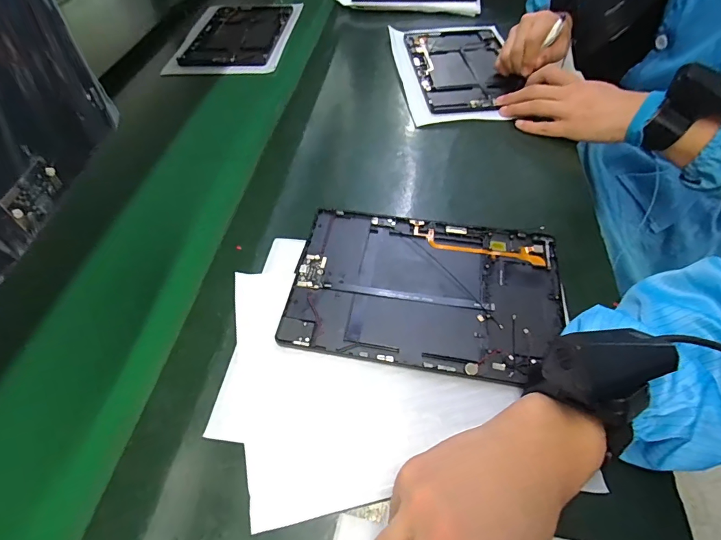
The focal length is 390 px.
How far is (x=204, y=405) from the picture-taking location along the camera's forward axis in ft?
1.005

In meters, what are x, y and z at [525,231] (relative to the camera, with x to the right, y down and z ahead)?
(0.164, -0.038, 0.390)

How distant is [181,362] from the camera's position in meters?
0.327

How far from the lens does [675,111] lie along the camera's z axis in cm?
42.8

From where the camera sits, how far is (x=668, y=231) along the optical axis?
620 millimetres

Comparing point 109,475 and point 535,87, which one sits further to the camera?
point 535,87

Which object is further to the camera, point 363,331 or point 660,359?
point 363,331

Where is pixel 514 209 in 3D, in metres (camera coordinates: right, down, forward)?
(0.170, -0.067, 0.435)

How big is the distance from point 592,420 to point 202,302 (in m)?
0.317

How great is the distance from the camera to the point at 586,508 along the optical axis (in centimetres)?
25.9

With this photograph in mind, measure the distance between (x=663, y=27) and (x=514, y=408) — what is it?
0.657 meters

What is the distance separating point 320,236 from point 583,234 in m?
0.275

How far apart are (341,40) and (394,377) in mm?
616

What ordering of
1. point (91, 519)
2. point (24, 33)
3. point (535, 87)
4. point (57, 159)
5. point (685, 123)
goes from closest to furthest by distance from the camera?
point (24, 33), point (57, 159), point (91, 519), point (685, 123), point (535, 87)

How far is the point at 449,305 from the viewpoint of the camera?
1.128ft

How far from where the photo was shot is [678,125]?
0.433 m

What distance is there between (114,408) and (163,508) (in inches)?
3.75

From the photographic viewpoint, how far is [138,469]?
0.921 ft

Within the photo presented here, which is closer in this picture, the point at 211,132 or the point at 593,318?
the point at 593,318

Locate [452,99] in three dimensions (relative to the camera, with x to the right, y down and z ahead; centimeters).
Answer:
(13.2, -24.6, 56.6)

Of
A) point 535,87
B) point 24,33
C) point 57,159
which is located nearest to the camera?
point 24,33

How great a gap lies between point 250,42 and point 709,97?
683mm

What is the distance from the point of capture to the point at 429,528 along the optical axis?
0.614 feet
